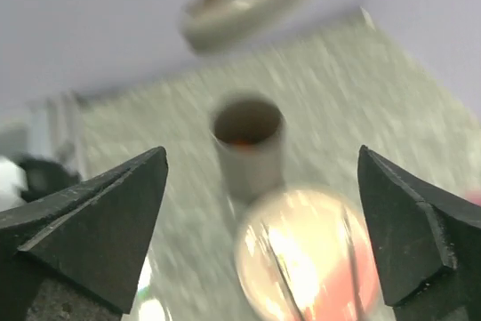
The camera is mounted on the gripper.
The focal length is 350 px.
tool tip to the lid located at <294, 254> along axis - 87 mm
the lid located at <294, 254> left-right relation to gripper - right
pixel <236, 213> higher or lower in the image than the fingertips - lower
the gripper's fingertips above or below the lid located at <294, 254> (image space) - above
